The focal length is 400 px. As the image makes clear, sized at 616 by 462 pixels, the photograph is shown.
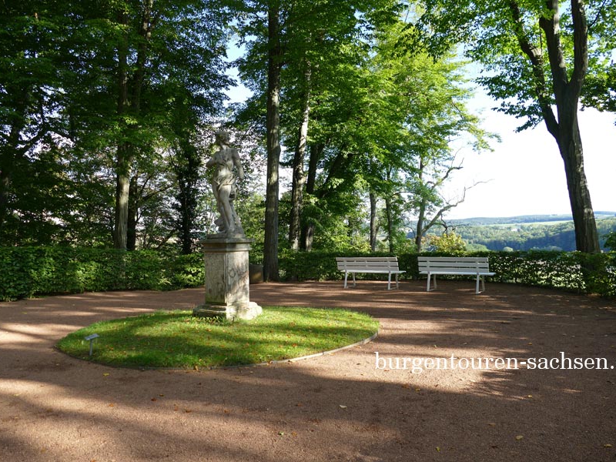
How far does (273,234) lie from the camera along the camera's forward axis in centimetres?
1612

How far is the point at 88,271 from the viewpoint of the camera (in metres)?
13.0

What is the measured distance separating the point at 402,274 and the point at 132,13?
14.6 metres

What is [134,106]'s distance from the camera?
52.8ft

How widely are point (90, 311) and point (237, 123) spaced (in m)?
14.1

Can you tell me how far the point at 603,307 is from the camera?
875 centimetres

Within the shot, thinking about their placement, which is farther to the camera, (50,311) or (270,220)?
(270,220)

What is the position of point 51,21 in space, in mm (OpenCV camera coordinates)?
(-8868, -7272, 13885)

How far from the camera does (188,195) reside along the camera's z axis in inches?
914

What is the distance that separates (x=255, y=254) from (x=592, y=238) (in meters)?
17.8

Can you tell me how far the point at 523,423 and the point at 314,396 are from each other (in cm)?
186

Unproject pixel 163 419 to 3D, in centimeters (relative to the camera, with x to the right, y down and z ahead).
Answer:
(-126, 164, 349)

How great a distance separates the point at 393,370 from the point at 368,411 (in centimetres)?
125

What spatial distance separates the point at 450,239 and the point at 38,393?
29641 millimetres

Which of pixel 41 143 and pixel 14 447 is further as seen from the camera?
pixel 41 143

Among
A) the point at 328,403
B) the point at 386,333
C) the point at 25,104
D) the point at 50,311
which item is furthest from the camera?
the point at 25,104

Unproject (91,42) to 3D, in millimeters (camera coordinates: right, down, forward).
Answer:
(-7656, -6655, 14146)

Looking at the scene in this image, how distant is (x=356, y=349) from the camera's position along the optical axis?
5.65m

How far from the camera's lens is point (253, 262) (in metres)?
23.8

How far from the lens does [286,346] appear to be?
18.3 feet

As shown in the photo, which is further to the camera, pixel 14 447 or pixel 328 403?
pixel 328 403

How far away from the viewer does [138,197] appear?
988 inches

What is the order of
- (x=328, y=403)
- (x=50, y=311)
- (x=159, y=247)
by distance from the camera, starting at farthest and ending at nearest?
(x=159, y=247) > (x=50, y=311) > (x=328, y=403)
